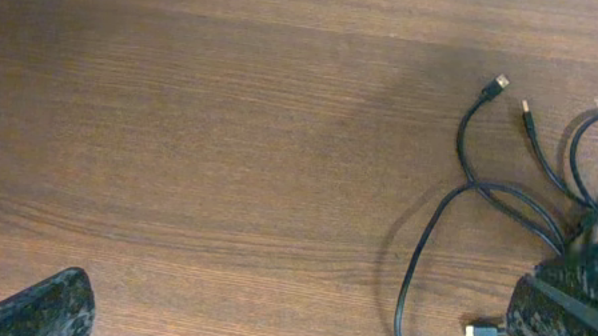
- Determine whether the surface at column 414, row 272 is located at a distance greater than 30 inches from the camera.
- no
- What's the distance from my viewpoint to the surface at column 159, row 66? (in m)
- around 0.489 metres
